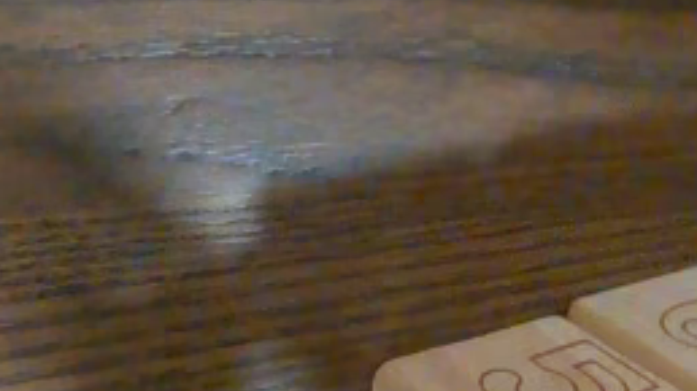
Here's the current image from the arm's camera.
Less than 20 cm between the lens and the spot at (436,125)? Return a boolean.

True

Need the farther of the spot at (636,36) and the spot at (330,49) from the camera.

The spot at (636,36).

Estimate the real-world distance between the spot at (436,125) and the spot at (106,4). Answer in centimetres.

3.9 cm.

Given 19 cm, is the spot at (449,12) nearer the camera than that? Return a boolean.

True

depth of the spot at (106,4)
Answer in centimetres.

7.7 cm.

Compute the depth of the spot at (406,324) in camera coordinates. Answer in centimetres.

10.6 cm.

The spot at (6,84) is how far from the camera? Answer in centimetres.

7.5 cm.

